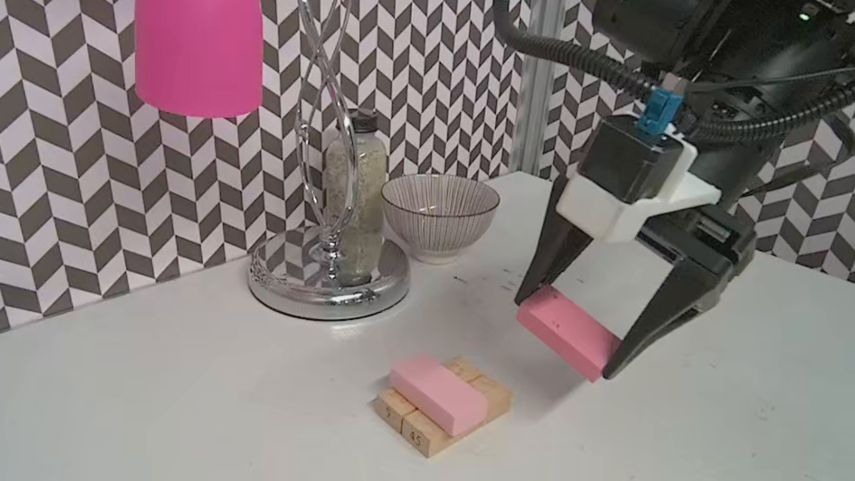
### Say the magenta goblet is blown rightward. Does it drift toward the middle or the edge of the image? Format: JSON
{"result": "the middle"}

### Suppose the image is mirrored across its vertical midline. Is the magenta goblet then right or left of centre? Format: JSON
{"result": "right"}

